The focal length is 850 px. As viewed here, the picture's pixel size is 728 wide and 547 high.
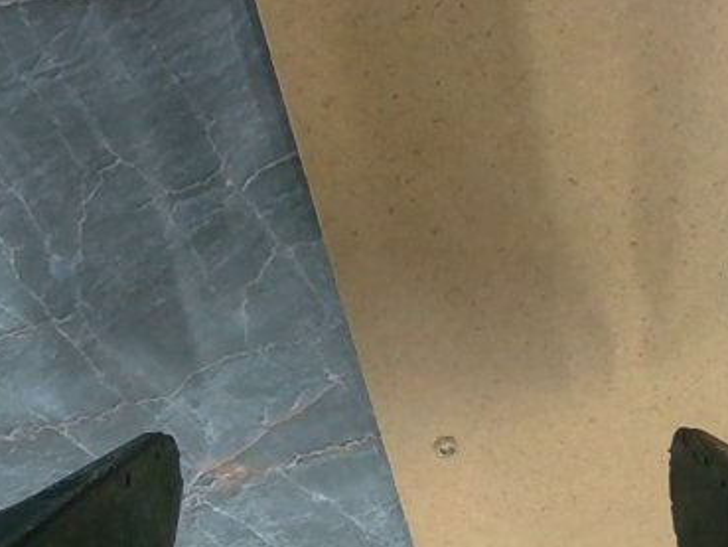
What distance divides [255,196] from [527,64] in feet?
0.165

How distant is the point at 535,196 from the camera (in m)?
0.145

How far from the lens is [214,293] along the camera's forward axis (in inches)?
6.26

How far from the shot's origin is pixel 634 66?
0.439ft

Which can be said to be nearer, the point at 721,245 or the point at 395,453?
the point at 721,245

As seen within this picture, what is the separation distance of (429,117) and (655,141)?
38 millimetres

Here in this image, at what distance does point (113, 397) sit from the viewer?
172 mm

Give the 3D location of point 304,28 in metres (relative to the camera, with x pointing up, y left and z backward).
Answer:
(0.036, 0.008, -0.129)

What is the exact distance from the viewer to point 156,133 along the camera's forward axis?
0.143 m

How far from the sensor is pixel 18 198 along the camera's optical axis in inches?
5.91

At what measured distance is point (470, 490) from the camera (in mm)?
181

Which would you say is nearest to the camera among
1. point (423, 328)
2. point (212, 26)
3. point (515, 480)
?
point (212, 26)

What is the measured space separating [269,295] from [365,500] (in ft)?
0.187

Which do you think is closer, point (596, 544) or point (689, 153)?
point (689, 153)

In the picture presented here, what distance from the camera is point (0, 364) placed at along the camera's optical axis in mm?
168

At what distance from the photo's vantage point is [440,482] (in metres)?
0.180

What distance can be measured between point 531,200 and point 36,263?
88 millimetres

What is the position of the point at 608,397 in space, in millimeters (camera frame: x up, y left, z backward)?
(-25, -49, -167)

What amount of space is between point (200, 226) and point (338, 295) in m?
0.028

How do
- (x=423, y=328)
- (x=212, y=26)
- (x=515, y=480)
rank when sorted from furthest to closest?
(x=515, y=480), (x=423, y=328), (x=212, y=26)

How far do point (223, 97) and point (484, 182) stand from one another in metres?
0.044

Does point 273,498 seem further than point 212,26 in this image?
Yes

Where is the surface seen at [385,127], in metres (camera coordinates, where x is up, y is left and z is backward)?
(0.023, -0.004, -0.138)
